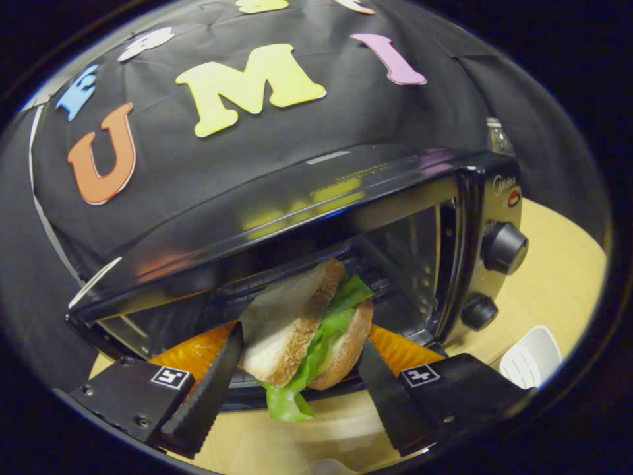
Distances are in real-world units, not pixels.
Report the point-to-point distance between the spot at pixel (330,92) and the spot at pixel (203,379). Answer in a sentence.
A straight line from the spot at pixel (330,92) to the spot at pixel (203,379) would be 60.4 cm long.
From the viewpoint of this shot, is the spot at pixel (203,379) under 2.7 cm away?
no
Find the depth of the spot at pixel (322,130). Answer in a sentence.
In this image, the depth of the spot at pixel (322,130) is roughly 44.2 cm.
Between the spot at pixel (368,316) and the spot at pixel (389,351), what's closest to the camera? Answer in a sentence.
Between the spot at pixel (368,316) and the spot at pixel (389,351), the one more in the foreground is the spot at pixel (389,351).
Say whether the spot at pixel (333,380) sits closer to the lens than the spot at pixel (330,92) does.
yes
